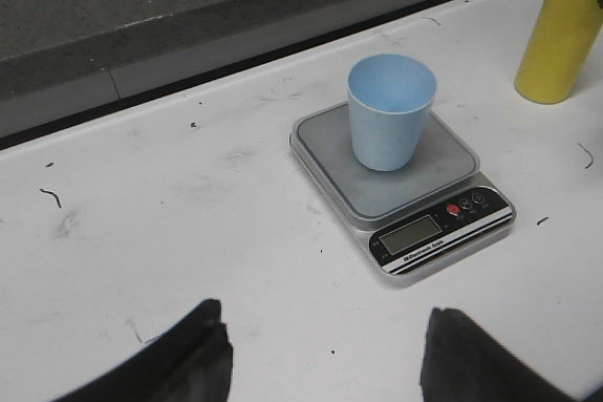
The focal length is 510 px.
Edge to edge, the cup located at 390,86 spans 6.7 cm.
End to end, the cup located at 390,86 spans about 9.9 cm.
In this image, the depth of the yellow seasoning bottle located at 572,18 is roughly 51.0 cm.
